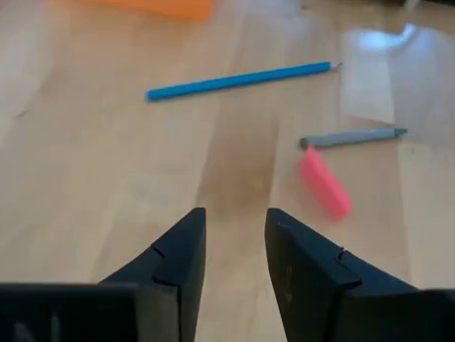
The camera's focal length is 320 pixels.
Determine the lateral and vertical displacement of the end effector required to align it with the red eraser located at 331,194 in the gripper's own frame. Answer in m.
right: 0.071 metres, down: 0.033 metres
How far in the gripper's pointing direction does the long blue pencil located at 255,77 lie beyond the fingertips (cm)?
16.9 centimetres
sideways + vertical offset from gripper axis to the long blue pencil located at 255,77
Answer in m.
right: 0.027 metres, up: 0.037 metres
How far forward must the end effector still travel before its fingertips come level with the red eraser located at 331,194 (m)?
0.096 metres
